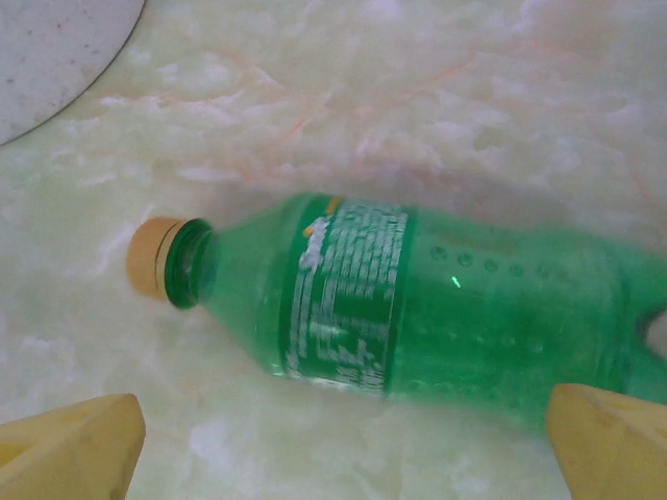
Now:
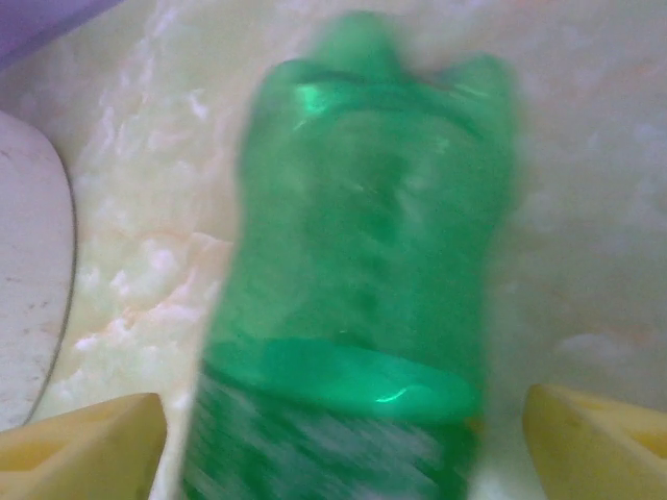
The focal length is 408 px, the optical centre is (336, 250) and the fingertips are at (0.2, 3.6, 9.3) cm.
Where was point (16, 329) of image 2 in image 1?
[66, 53]
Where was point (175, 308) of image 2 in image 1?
[212, 110]
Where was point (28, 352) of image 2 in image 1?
[62, 79]
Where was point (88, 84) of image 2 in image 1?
out of view
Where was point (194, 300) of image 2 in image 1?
[233, 110]
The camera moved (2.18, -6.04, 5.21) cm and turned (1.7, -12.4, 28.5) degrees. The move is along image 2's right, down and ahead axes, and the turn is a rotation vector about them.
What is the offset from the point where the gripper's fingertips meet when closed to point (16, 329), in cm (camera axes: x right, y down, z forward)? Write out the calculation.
Same point in image 1: (66, 53)
Lens distortion: small
Corrected for the turn = (66, 53) rotated by (-1.7, 12.4, -28.5) degrees = (129, 203)
Parallax in y = 203 - 329 = -126 px
Pixels from centre = 203 - 250 = -47 px
Depth = (focal length · move down - pixels from centre · move ahead) / parallax = (408 · (-6.04) - (-47) · 5.21) / (-126) = (-2464.32 - (-244.87)) / (-126) = -2219.45 / (-126) = 17.6 cm
Right of the camera ≈ -14.0 cm
Down from the camera ≈ 3.5 cm
From the fingertips = (right, down, depth) - fingertips = (-14.0, 3.5, 17.6) - (0.2, 3.6, 9.3) = (-14.2, -0.1, 8.3) cm
Between the fingers? no
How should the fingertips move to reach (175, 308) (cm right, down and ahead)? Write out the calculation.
Same point in image 1: (212, 110)
Lens distortion: small
Corrected for the turn = (212, 110) rotated by (-1.7, 12.4, -28.5) degrees = (256, 181)
Parallax in y = 181 - 308 = -127 px
Pixels from centre = 181 - 250 = -69 px
Depth = (focal length · move down - pixels from centre · move ahead) / parallax = (408 · (-6.04) - (-69) · 5.21) / (-127) = (-2464.32 - (-359.49)) / (-127) = -2104.83 / (-127) = 16.6 cm
Right of the camera = (x - centre x) · depth / focal length = (175 - 336) · 16.6 / 408 = -6.6 cm
Down from the camera = (y - centre y) · depth / focal length = (308 - 250) · 16.6 / 408 = 2.4 cm
From the fingertips = (right, down, depth) - fingertips = (-6.6, 2.4, 16.6) - (0.2, 3.6, 9.3) = (-6.8, -1.2, 7.3) cm
Between the fingers? no
